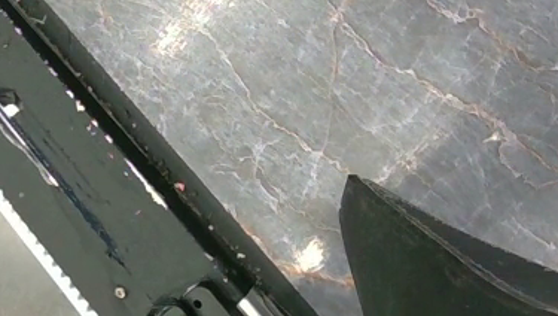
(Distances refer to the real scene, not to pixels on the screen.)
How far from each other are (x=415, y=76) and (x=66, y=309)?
0.32 m

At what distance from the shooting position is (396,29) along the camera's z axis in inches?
14.02

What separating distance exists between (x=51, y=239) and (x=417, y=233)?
0.42m

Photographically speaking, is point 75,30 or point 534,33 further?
point 75,30

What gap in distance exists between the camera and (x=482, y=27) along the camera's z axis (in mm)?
342

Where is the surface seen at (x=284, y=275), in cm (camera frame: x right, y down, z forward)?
(0.2, 7.4, 41.9)

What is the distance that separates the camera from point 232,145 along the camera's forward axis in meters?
0.41

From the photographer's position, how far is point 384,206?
128 millimetres

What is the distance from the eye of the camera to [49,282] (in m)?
0.49

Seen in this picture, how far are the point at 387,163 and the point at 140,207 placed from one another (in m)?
0.17

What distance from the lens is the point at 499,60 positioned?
1.126ft

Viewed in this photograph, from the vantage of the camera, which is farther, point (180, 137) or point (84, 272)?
point (84, 272)

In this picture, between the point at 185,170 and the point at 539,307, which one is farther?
the point at 185,170

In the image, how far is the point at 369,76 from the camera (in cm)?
36.8

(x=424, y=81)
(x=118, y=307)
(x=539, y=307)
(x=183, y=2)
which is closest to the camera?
(x=539, y=307)

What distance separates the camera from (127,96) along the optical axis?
0.43 meters

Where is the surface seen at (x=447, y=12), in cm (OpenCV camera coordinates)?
(8.5, -7.5, 34.6)

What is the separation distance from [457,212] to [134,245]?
21.6 centimetres

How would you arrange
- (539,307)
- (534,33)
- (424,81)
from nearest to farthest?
(539,307) → (534,33) → (424,81)

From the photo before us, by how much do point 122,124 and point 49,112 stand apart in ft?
0.20

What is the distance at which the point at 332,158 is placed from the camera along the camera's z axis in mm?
387

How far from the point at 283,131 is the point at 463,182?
0.10m

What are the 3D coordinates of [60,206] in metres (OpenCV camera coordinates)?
(-0.164, 0.037, 0.466)
